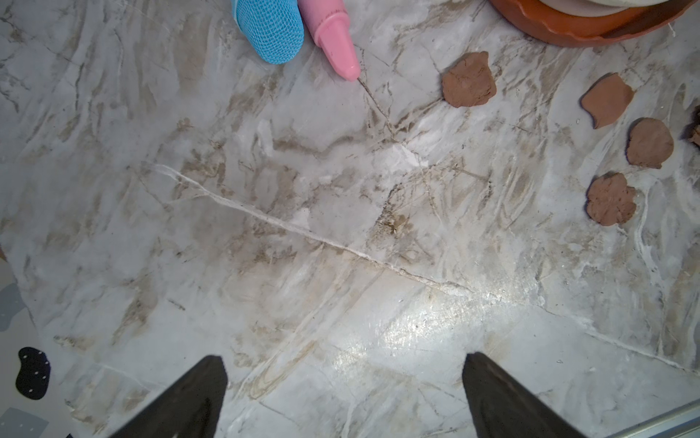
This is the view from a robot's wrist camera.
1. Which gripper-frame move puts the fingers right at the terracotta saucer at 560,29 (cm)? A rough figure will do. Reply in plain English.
For the tool tip to get to the terracotta saucer at 560,29, move it 17 centimeters right, 13 centimeters up and 17 centimeters forward.
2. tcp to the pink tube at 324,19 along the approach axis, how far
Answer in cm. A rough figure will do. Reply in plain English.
Along the tool axis, the pink tube sits beyond the tool tip by 17 centimeters.
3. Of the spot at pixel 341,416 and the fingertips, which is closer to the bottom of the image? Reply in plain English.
The spot at pixel 341,416 is closer to the bottom edge than the fingertips.
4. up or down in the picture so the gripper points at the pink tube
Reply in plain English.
Per the wrist feed, pointing the jaws at the pink tube needs a move up.
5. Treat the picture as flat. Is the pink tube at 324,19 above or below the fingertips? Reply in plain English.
In the picture, the pink tube at 324,19 is above the fingertips.
